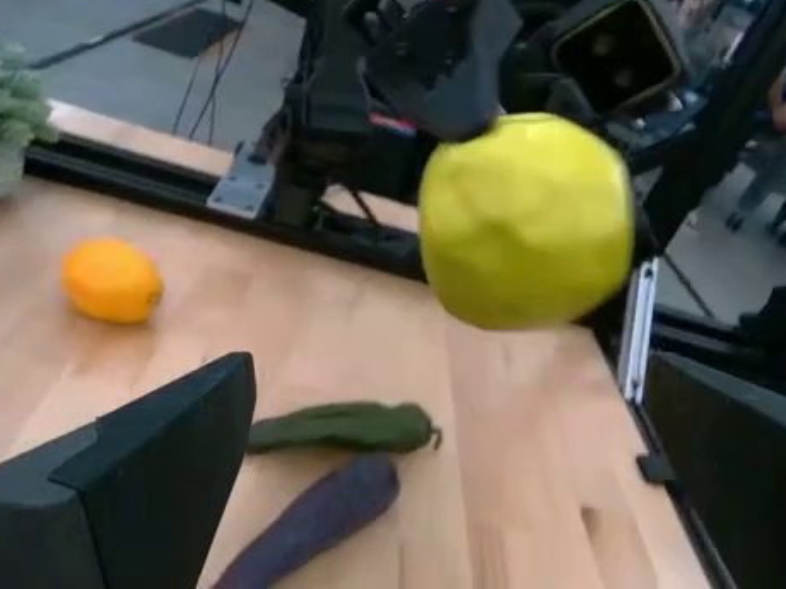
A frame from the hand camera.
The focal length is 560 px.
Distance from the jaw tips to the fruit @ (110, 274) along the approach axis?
About 27.6cm
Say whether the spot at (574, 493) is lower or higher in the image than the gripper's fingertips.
Lower
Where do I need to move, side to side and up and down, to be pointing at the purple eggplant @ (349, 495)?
3.7cm left, then 16.8cm down
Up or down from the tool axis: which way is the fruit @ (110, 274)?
Down
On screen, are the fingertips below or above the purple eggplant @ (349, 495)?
Above
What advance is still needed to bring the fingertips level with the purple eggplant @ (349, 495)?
About 16.4cm
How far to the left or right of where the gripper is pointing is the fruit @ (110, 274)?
21.4cm left
